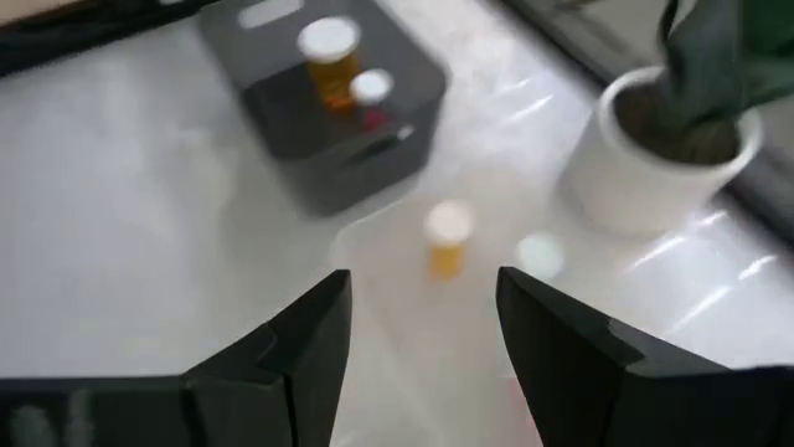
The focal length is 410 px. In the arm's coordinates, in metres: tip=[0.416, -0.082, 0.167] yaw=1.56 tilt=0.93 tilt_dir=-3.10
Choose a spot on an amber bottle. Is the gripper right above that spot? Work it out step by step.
Amber bottle: pixel (330, 61)
Going straight down, the gripper lands at: (430, 397)
Offset right in the image ~ -0.070 m
Offset up in the image ~ 0.231 m
Image right, in the arm's axes = (cos(yaw), sin(yaw)) = (cos(1.56), sin(1.56)) = (0.011, 1.000)
Image up, in the arm's axes = (-sin(yaw), cos(yaw)) = (-1.000, 0.011)
Move = offset right * image right + offset up * image up = -0.070 * (0.011, 1.000) + 0.231 * (-1.000, 0.011) = (-0.232, -0.067) m
New position = tip + move = (0.416, -0.082) + (-0.232, -0.067) = (0.184, -0.149) m
Length of the move = sqrt((-0.232)**2 + (-0.067)**2) = 0.241 m
Lined up (within 0.02 m)? 0.241 >= 0.02, so no
